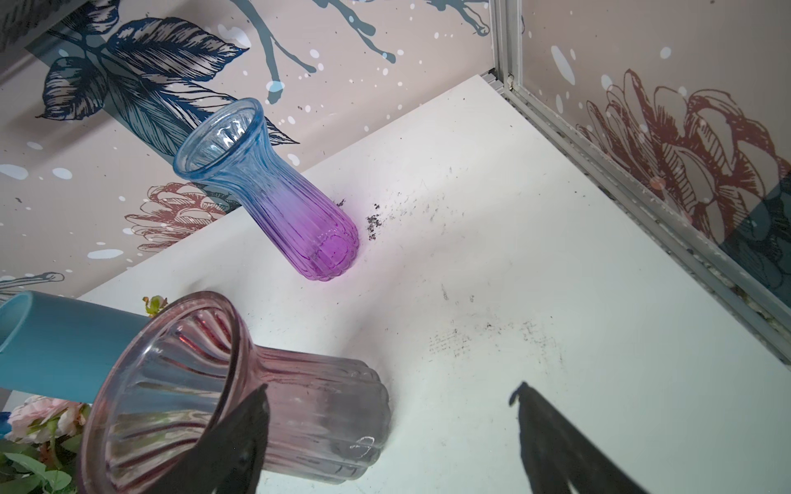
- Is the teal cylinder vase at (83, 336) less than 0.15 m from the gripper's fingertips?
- nope
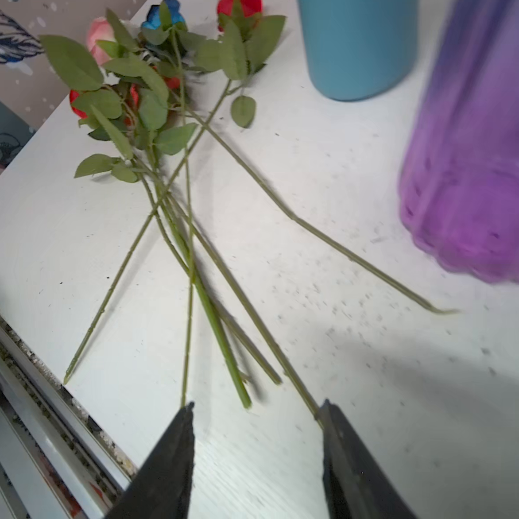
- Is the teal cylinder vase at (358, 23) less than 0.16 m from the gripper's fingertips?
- nope
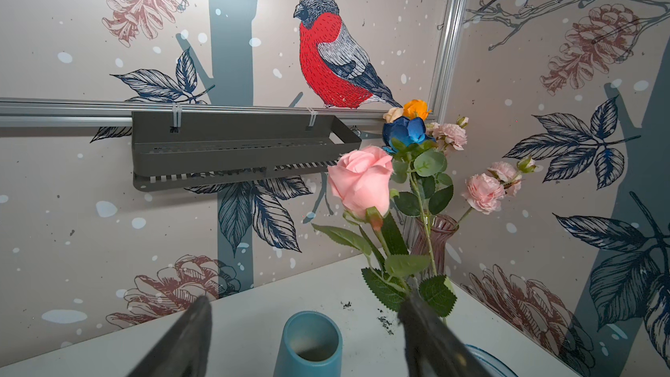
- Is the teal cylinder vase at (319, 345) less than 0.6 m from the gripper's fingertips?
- yep
